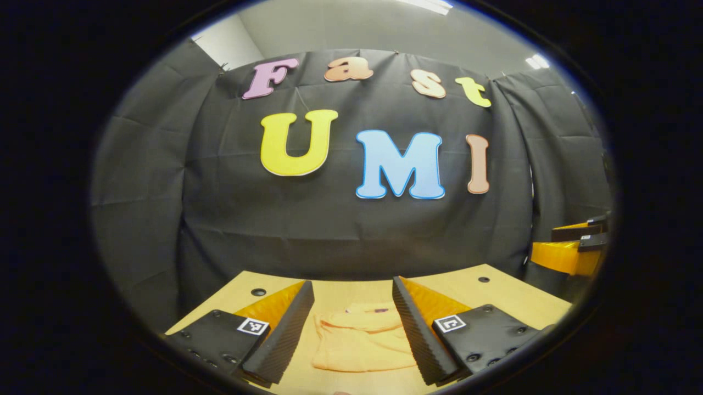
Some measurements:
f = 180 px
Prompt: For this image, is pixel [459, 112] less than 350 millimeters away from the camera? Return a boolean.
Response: false

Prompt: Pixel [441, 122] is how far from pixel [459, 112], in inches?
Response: 5.6 inches

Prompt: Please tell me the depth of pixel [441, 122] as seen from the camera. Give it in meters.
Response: 0.650 meters

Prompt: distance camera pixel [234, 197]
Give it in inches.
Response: 25.9 inches

